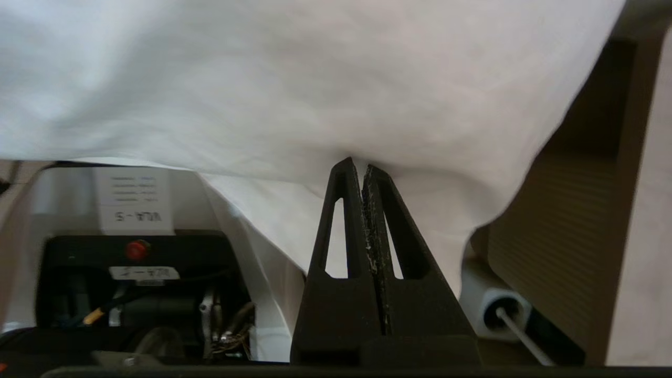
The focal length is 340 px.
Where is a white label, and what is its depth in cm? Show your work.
Location: (132, 188)
Opposite edges: (98, 201), (169, 200)
Apparent size = √((169 − 98)² + (201 − 200)²) = 71 px
Real size ≈ 10.7 cm
Depth = focal length × real size ÷ apparent size = 340 × 10.7 ÷ 71 = 51.2 cm
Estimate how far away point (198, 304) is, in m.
0.591
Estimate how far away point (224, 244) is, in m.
0.511
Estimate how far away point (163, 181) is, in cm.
49.5
